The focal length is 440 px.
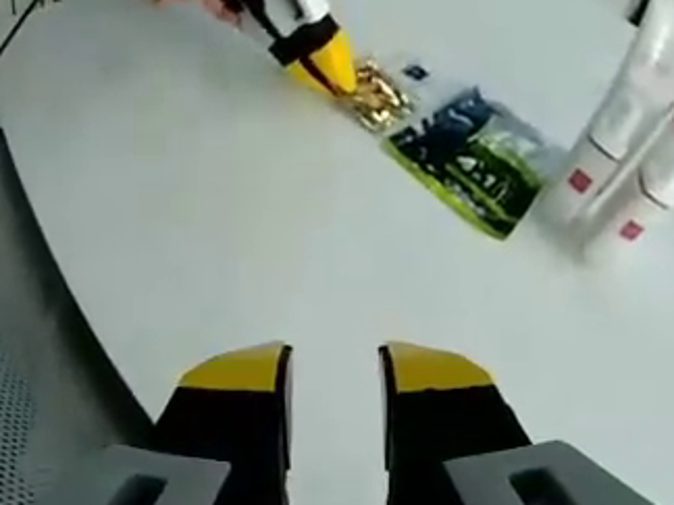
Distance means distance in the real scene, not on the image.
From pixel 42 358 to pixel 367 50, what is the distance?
37.6cm

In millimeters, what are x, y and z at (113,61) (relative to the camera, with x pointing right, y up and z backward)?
(-187, 149, -304)

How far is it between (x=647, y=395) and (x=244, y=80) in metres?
0.392

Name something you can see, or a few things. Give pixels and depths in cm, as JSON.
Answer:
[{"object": "white bench", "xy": [190, 206], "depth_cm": 25.2}]

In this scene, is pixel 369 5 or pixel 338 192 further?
pixel 369 5

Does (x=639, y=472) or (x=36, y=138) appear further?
(x=36, y=138)

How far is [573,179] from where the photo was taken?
0.274 meters

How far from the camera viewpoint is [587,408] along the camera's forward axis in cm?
23.2

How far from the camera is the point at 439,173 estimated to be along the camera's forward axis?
0.314 metres

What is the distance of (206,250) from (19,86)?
218mm

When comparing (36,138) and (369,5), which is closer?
(36,138)

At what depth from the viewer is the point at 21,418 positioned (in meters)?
0.158

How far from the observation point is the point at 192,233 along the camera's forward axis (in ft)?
0.795

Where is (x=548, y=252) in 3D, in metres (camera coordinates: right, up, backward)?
(0.154, -0.006, -0.298)

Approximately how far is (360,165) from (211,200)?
108 mm

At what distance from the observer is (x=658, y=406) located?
23.9 centimetres

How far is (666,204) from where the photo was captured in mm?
233

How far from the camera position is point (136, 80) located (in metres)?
0.299
